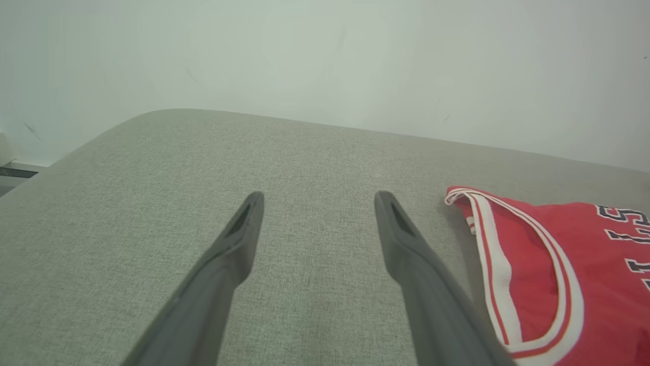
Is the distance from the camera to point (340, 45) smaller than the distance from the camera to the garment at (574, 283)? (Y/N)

N.

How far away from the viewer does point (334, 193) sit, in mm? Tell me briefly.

Point (334, 193) appears at a camera distance of 285mm.

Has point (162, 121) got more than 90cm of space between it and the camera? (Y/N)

N.

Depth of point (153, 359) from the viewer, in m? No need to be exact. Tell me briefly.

Point (153, 359) appears at a camera distance of 0.05m.

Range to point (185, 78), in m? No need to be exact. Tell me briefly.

Point (185, 78) lies at roughly 0.59m from the camera.

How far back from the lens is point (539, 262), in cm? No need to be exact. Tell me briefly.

Along the camera's viewing axis, point (539, 262) is 21cm out.

